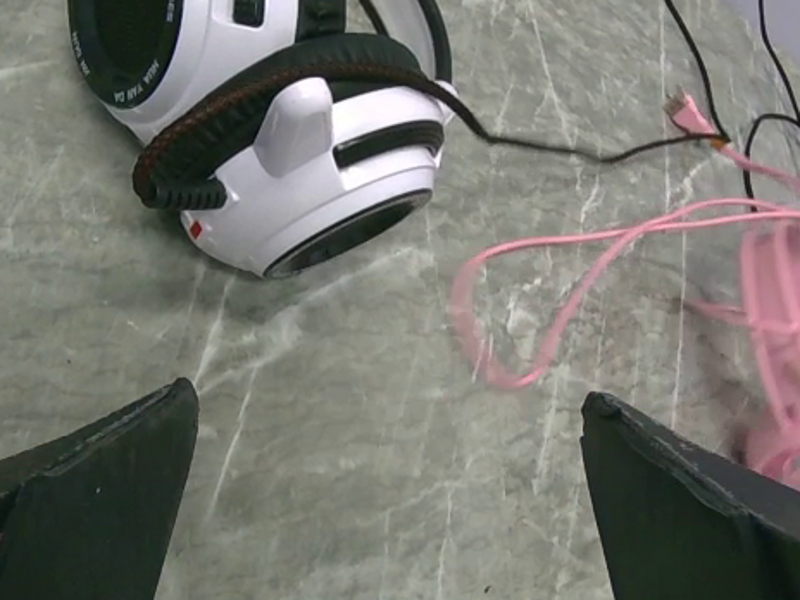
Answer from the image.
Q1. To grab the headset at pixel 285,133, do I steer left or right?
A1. Left

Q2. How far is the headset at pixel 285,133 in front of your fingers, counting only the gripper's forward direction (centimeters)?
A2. 7.1 cm

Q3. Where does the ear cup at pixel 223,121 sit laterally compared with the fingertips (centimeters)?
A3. Left 4.6 cm

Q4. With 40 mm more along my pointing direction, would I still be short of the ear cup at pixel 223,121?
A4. Yes

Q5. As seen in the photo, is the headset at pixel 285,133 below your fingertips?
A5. No

